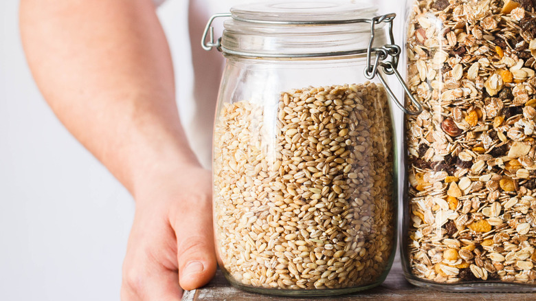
What's the range from the camera to the wire bail at (372, 64) (mm)?
That's 534 mm.
Find the distance between the jar neck and the camera. (Unit: mm)
Somewhere near 505 mm.
How far into the scene is point (238, 88), counting from the camera (mm)?
Roughly 529 mm.
